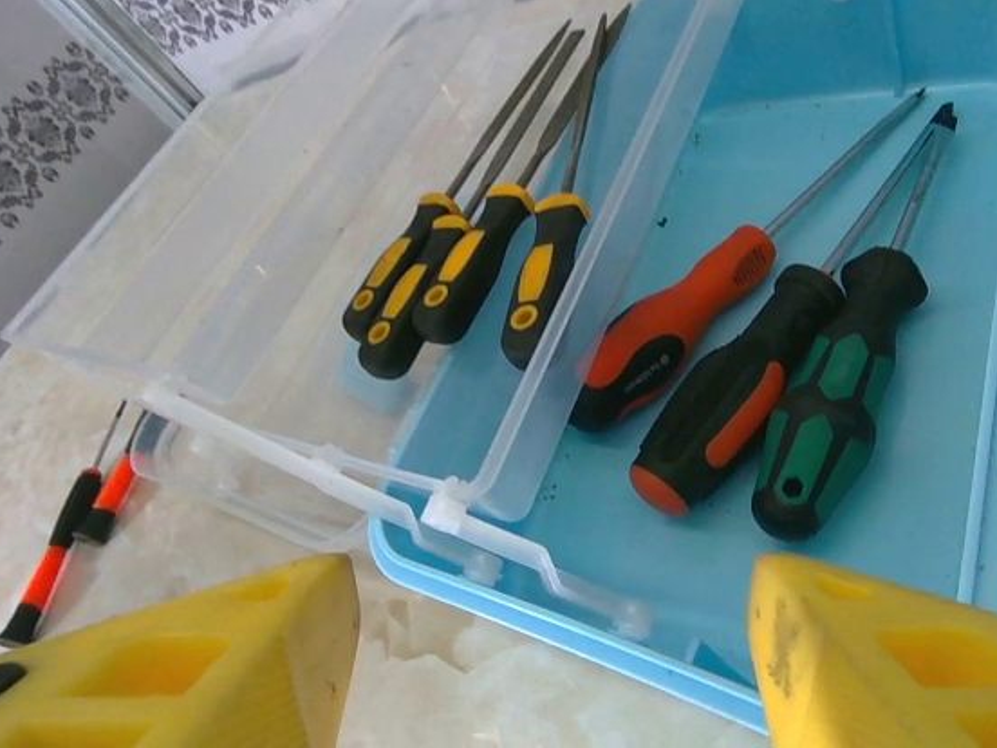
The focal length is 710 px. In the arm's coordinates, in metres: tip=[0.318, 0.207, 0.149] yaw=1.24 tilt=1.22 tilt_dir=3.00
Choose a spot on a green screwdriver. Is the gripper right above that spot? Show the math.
Green screwdriver: pixel (824, 430)
Spot straight below the gripper: (705, 703)
Error right in the image ≈ 0.034 m
Error up in the image ≈ 0.075 m
Image right, in the arm's axes = (cos(yaw), sin(yaw)) = (cos(1.24), sin(1.24)) = (0.325, 0.946)
Image up, in the arm's axes = (-sin(yaw), cos(yaw)) = (-0.946, 0.325)
Move = error right × image right + error up × image up = 0.034 × (0.325, 0.946) + 0.075 × (-0.946, 0.325) = (-0.060, 0.057) m
New position = tip + move = (0.318, 0.207) + (-0.060, 0.057) = (0.258, 0.264) m
Length of the move = √((-0.060)² + 0.057²) = 0.083 m
Lined up (within 0.02 m)? 0.083 ≥ 0.02, so no
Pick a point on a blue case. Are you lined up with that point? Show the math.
Blue case: pixel (956, 11)
Spot straight below the gripper: (705, 703)
Error right in the image ≈ 0.125 m
Error up in the image ≈ 0.226 m
Image right, in the arm's axes = (cos(yaw), sin(yaw)) = (cos(1.24), sin(1.24)) = (0.325, 0.946)
Image up, in the arm's axes = (-sin(yaw), cos(yaw)) = (-0.946, 0.325)
Move = error right × image right + error up × image up = 0.125 × (0.325, 0.946) + 0.226 × (-0.946, 0.325) = (-0.173, 0.192) m
New position = tip + move = (0.318, 0.207) + (-0.173, 0.192) = (0.145, 0.399) m
Length of the move = √((-0.173)² + 0.192²) = 0.258 m
Lined up (within 0.02 m)? 0.258 ≥ 0.02, so no
